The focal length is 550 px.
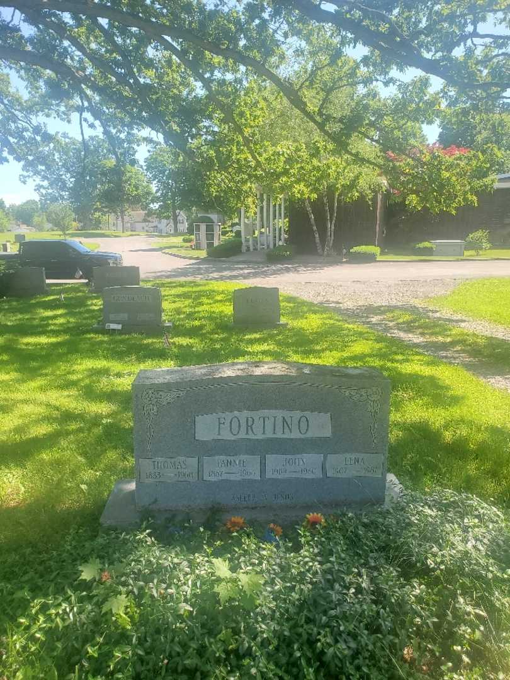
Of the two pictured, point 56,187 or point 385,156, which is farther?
point 56,187

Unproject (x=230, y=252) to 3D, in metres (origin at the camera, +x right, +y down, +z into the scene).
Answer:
(-1.67, -5.91, 36.78)

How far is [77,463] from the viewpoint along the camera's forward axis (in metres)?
5.16

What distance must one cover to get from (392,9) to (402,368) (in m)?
6.59

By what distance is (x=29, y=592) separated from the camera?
312 cm

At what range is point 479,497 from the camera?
14.9 ft

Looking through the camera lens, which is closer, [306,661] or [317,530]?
[306,661]

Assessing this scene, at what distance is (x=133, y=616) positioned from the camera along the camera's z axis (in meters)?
2.75

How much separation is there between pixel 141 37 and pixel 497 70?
7493mm

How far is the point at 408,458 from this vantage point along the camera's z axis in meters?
5.26

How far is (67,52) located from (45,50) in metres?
0.71

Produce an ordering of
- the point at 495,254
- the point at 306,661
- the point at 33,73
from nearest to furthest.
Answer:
the point at 306,661 < the point at 33,73 < the point at 495,254

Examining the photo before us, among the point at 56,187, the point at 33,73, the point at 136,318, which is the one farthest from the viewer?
the point at 56,187

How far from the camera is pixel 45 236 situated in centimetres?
7550

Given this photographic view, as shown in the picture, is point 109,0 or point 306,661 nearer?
point 306,661

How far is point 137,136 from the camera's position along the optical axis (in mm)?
15906

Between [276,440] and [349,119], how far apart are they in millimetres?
8312

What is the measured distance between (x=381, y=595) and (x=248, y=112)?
10653mm

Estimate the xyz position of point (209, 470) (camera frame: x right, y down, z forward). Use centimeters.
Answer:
(-34, 97, 407)

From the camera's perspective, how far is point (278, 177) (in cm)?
1219

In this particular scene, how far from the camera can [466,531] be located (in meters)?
3.40

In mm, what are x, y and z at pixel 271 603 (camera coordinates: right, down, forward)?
(81, 1335, 2771)

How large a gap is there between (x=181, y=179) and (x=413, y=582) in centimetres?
1959
